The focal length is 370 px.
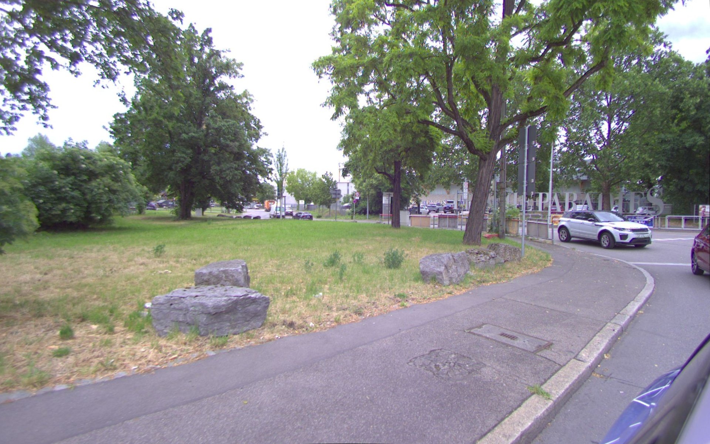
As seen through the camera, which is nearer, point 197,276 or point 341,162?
point 197,276

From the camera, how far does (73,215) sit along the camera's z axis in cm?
1600

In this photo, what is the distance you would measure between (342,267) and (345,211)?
5841cm

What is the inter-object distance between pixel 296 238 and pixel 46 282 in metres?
8.76

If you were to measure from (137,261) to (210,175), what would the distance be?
25.3m

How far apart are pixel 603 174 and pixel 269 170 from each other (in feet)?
103

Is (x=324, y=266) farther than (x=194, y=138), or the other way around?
(x=194, y=138)

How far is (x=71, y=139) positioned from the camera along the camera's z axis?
17695mm

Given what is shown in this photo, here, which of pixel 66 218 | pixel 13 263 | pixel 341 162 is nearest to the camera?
pixel 13 263

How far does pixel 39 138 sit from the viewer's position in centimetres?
4956

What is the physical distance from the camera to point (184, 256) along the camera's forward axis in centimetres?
903

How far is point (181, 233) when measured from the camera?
15.9 metres

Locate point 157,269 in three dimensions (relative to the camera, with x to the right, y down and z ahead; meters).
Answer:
(-3.76, 0.98, 7.18)

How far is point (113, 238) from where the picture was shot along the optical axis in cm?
1358

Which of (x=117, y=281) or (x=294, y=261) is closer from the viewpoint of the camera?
(x=117, y=281)

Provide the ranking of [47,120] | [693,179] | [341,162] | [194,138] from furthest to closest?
[693,179] → [194,138] → [341,162] → [47,120]

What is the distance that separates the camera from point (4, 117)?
48.0 ft

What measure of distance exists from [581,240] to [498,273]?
13.5 m

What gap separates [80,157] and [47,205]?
8.47 ft

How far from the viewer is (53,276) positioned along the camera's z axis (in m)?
6.55

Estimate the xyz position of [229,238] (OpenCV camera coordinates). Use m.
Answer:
(-4.62, 0.75, 14.09)

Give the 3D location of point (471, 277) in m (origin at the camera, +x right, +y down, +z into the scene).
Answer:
(2.33, 1.11, 7.07)

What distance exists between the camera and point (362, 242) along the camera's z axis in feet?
42.9
